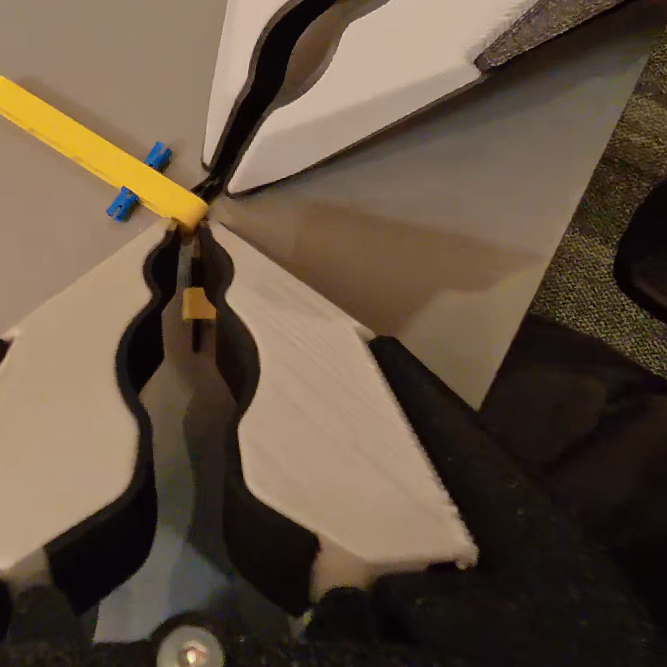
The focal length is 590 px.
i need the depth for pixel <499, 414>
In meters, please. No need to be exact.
Depth: 0.28 meters.
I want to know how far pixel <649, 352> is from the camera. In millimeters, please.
Maybe 969 millimeters.
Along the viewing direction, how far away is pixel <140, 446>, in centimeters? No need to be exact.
It's 7 centimeters away.
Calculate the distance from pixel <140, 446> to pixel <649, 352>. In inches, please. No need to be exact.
roughly 39 inches
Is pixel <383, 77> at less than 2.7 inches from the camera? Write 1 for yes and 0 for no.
0
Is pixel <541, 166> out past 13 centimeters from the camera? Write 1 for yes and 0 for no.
1
